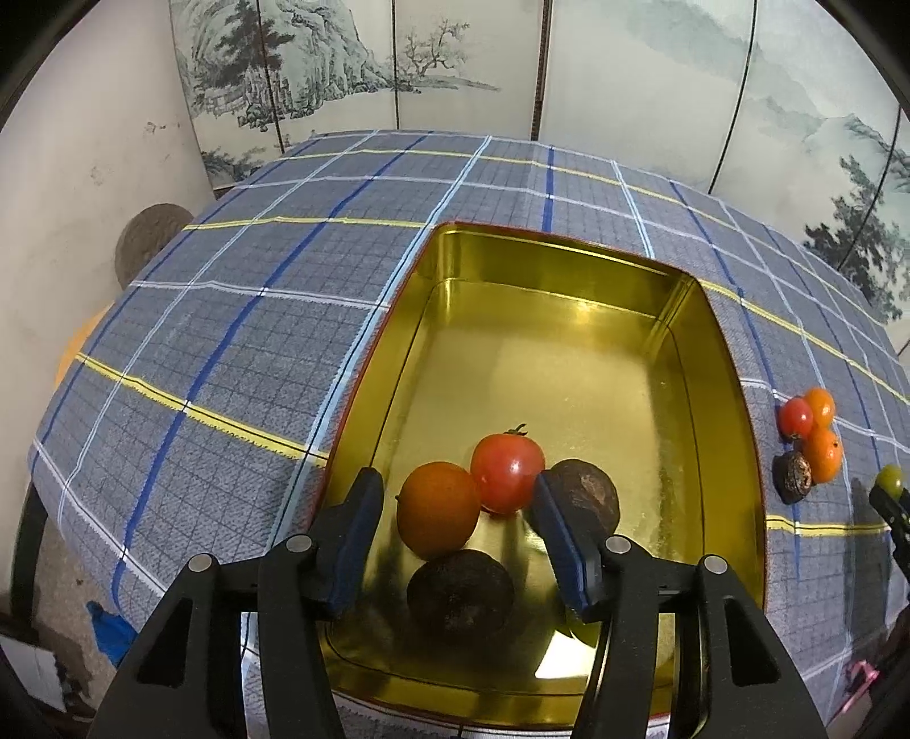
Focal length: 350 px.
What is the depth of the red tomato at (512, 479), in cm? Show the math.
Real size ≈ 3.2 cm
Edge pixels: (496, 433), (522, 507)
Size in pixels = √((522 − 496)² + (507 − 433)²) = 78 px
Depth = focal length × real size / size in pixels = 350 × 3.2 / 78 = 14.4 cm
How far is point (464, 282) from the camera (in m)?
0.230
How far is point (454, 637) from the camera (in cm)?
10.2
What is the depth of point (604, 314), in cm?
22.2
